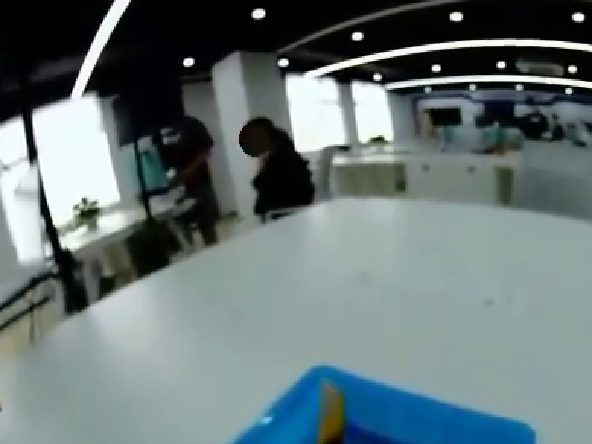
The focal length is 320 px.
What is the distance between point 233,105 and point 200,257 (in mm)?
3514

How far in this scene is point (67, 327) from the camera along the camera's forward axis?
0.527m

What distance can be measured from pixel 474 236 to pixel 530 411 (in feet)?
1.548

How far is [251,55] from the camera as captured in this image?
11.996 ft

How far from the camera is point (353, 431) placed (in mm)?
209

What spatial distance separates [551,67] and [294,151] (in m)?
4.523

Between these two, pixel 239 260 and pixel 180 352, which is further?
pixel 239 260

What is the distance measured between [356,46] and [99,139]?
378.1 cm

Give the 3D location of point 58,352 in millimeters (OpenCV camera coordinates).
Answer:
(-438, 200, 433)

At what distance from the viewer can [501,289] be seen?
0.384 m

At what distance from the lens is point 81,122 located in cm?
339.0

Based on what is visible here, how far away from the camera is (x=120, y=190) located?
12.573ft

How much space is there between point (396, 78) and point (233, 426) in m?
6.270

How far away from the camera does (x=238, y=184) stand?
4.243 meters

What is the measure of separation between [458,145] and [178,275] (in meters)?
4.861

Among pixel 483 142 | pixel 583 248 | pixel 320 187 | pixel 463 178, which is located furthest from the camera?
pixel 483 142

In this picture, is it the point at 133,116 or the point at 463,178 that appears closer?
the point at 133,116

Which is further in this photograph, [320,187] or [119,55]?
[119,55]

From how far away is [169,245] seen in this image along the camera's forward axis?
85.97 inches

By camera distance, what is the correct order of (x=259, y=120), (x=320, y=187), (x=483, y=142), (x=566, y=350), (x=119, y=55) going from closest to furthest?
(x=566, y=350), (x=259, y=120), (x=320, y=187), (x=119, y=55), (x=483, y=142)

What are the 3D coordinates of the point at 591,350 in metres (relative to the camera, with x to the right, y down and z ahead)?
(0.321, 0.119, 0.220)

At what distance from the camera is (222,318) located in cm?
44.9

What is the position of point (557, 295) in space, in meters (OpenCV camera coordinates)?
(0.365, 0.083, 0.335)
